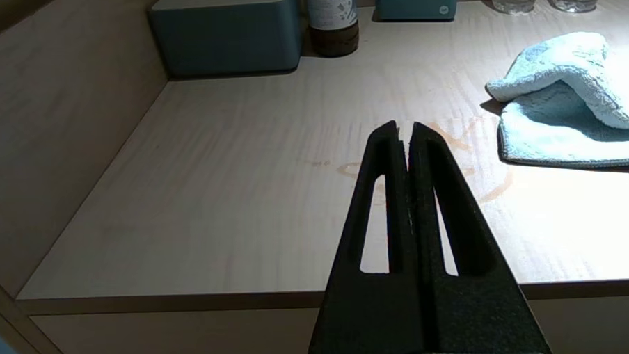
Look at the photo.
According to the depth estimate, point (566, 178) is 14 inches from the camera.
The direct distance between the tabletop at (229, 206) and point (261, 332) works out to 4 inches.
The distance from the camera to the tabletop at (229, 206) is 16 inches.
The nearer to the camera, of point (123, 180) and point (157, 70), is point (123, 180).
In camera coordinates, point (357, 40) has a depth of 23 inches.
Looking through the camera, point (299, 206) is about 15 inches away.
